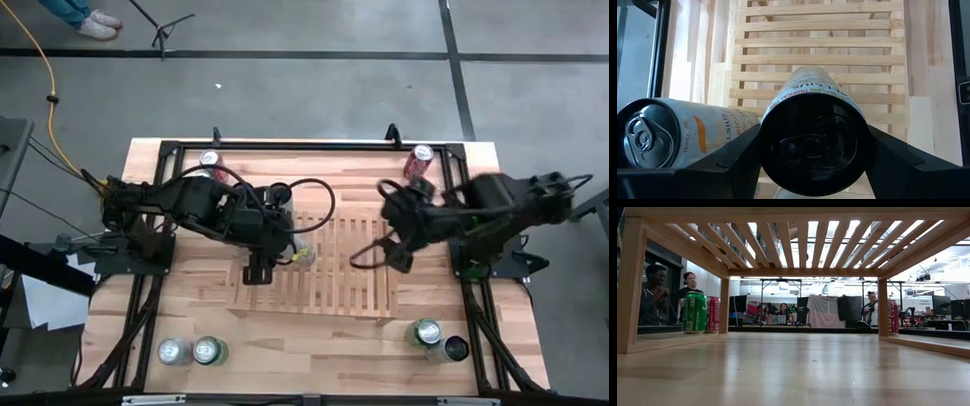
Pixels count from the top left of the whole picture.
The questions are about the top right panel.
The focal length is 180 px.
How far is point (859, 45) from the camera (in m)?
0.261
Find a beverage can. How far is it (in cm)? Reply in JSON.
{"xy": [812, 130], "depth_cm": 8.7}
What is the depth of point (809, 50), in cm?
27.1
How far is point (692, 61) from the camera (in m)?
0.485
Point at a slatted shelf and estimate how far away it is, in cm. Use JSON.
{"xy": [821, 49], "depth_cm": 26.9}
